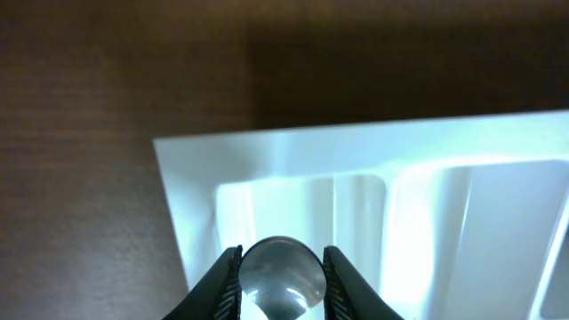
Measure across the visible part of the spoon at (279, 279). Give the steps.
True size ≈ 2.3 cm
Edge pixels: (255, 302), (311, 250)
Size in the image = sqrt((311 - 255)^2 + (302 - 250)^2) = 76 px
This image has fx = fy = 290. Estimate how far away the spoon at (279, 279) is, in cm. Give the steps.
Depth = focal length * true size / size in the image = 290 * 2.3 / 76 = 8.8 cm
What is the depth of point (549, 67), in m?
0.158
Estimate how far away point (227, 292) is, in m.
0.072
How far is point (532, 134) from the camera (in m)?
0.115
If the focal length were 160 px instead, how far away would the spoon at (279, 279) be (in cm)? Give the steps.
Depth = focal length * true size / size in the image = 160 * 2.3 / 76 = 4.8 cm
